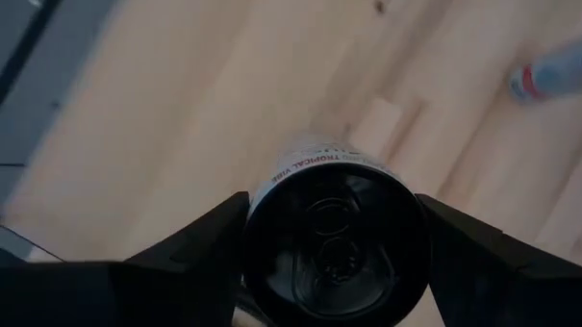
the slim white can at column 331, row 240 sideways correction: 0.3 cm left
